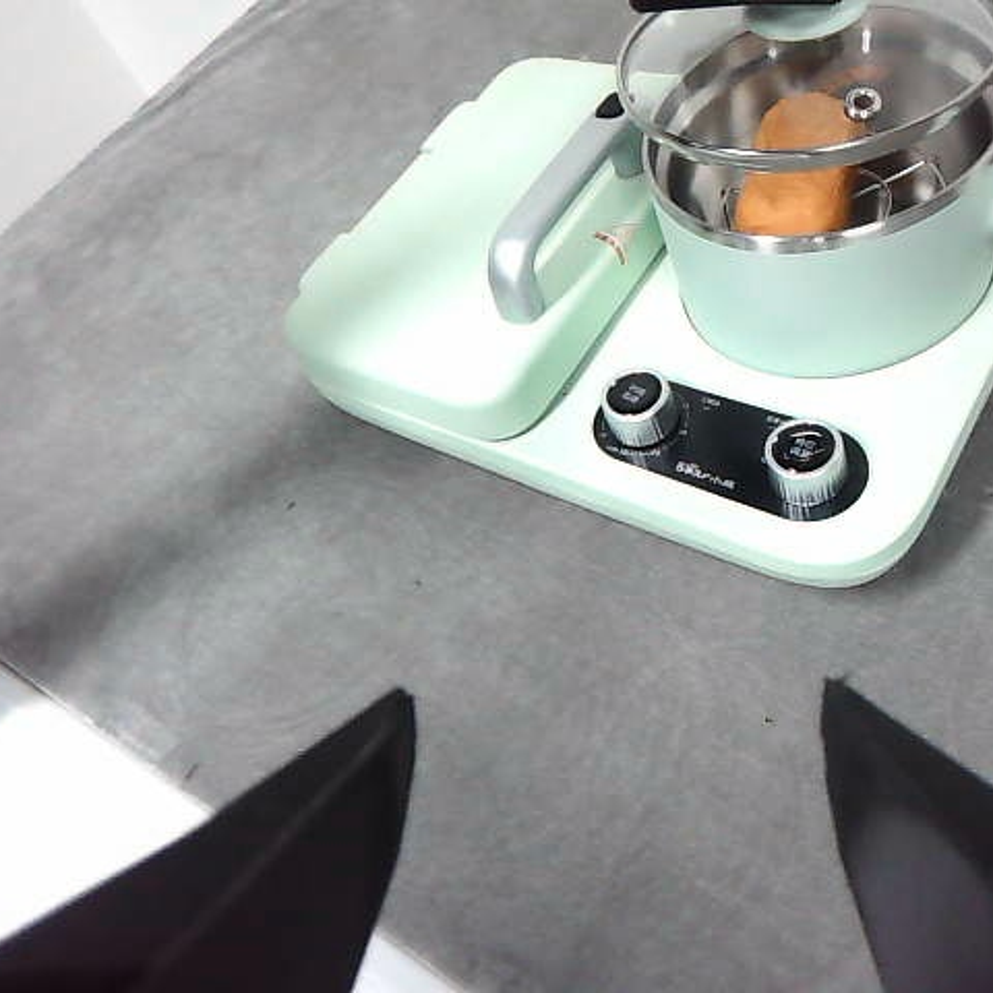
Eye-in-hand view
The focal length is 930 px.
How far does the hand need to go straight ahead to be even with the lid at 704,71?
~36.7 cm

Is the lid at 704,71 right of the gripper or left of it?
right

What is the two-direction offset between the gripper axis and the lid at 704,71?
right: 4.2 cm / up: 9.7 cm

